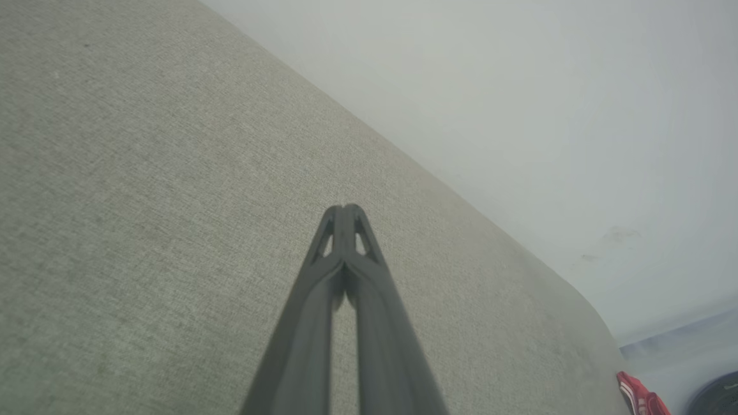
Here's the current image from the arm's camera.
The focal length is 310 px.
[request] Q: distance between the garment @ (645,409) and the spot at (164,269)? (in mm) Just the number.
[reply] 623
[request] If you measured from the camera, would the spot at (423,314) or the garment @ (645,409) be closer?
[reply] spot at (423,314)
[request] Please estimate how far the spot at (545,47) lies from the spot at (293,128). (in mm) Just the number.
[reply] 490
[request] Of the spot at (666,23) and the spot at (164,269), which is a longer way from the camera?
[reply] spot at (666,23)
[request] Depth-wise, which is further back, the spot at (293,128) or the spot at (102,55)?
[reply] spot at (293,128)
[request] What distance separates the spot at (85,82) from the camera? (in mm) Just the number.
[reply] 197
